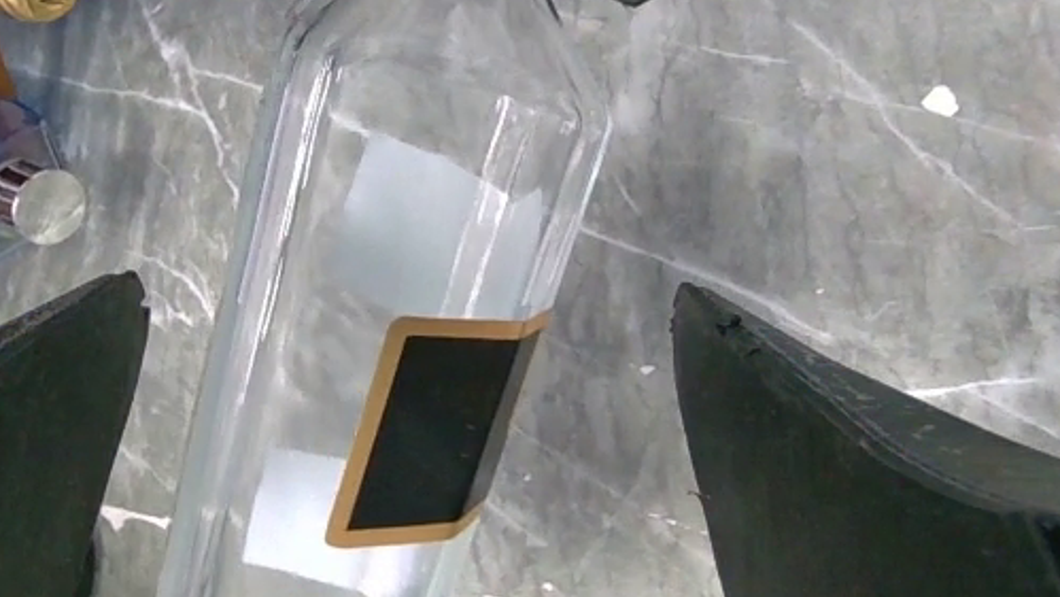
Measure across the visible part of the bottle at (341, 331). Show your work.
Real size ≈ 6.0 cm
Edges: (226, 295), (520, 388)
Size in pixels = √((520 − 226)² + (388 − 295)²) = 308 px
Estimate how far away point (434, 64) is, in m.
0.163
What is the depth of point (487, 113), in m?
0.164
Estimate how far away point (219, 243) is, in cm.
43.3
